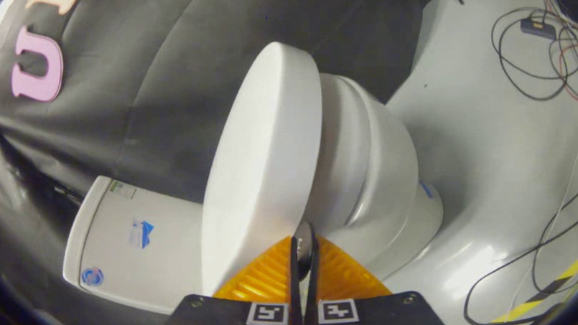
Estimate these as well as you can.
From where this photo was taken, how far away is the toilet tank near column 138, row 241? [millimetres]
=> 390 millimetres.
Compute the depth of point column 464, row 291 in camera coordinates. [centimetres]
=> 28.4 centimetres.
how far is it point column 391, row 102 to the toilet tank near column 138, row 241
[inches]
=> 31.2 inches.
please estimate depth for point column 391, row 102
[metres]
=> 0.660 metres.
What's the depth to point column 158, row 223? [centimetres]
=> 45.7 centimetres.
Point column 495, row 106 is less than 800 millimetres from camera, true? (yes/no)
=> Yes.
